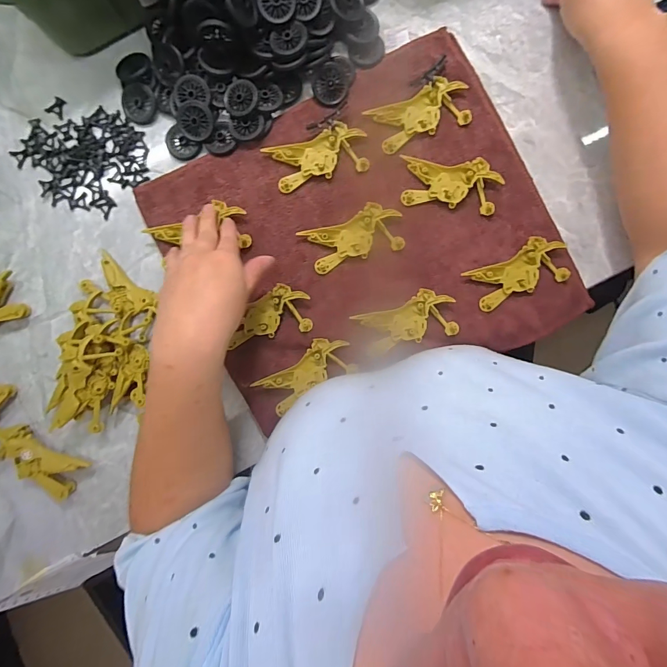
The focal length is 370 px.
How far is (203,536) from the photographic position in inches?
11.09

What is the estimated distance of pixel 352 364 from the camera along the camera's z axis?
0.391 meters

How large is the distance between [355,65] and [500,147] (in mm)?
179

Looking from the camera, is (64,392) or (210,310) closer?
(210,310)

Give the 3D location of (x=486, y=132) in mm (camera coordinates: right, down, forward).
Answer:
(164, -216, 397)

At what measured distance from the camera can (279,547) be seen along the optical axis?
0.225 metres

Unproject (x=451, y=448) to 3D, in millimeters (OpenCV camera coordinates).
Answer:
(80, 77, 248)

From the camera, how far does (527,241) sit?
1.277 ft

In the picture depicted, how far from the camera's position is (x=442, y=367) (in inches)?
12.84

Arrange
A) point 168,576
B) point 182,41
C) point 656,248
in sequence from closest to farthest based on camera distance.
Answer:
point 168,576
point 656,248
point 182,41

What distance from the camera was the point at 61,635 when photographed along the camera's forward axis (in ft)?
4.300

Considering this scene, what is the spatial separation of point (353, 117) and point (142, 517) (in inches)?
17.05

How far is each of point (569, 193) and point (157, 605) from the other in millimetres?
529

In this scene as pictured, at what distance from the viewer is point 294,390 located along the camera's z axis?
15.25 inches

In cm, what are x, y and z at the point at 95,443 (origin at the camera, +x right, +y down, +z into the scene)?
(-26.0, 12.0, 40.2)

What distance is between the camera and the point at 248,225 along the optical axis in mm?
395

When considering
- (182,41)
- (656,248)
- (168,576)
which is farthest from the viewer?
(182,41)

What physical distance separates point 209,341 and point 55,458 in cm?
26.5

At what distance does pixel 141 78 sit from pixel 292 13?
175mm

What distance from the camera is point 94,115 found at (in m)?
0.402

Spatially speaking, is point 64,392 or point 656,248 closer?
point 656,248

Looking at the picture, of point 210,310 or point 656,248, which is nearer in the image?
point 210,310

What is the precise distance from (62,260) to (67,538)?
0.311m
